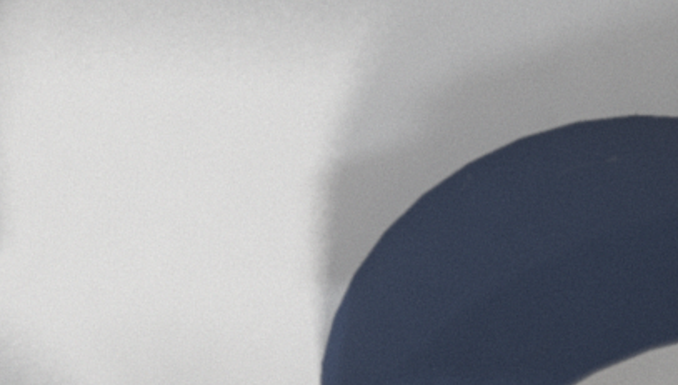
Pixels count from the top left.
1. Given the point at (x=310, y=47) and the point at (x=442, y=252), return the one closer to the camera. Reply in plain English.
Of the point at (x=310, y=47) and the point at (x=442, y=252), the camera is closer to the point at (x=442, y=252).
2. How far is the point at (x=367, y=280) from me, looking through this camera? Reply in plain English.
Relative to the camera, the point at (x=367, y=280) sits at a depth of 129 millimetres.
3. Please tell me the depth of the point at (x=385, y=257) as seen from the camera. Reply in plain English.
From where the picture was taken, the point at (x=385, y=257) is about 127 millimetres away.
4. What's the camera's distance to the point at (x=287, y=290)? Reply in plain English.
Along the camera's viewing axis, the point at (x=287, y=290) is 141 millimetres out.
